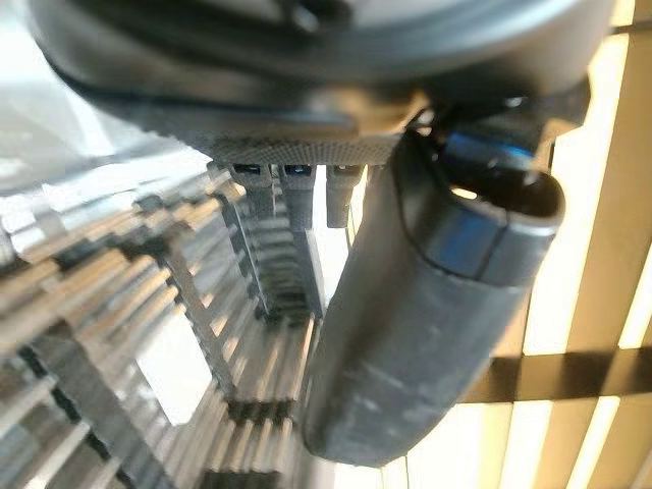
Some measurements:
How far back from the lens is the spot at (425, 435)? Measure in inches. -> Looks like 2.7in.
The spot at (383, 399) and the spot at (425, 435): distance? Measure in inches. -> Roughly 0.6in in a straight line.
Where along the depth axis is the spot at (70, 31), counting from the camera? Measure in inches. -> The spot at (70, 31) sits about 1.7in away.
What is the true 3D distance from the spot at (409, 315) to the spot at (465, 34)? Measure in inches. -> Estimated: 1.7in.
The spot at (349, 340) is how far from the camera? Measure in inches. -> 2.5in, roughly.
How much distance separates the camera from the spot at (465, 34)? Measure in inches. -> The camera is 1.6in from the spot at (465, 34).
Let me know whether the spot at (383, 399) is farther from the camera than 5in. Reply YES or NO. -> NO
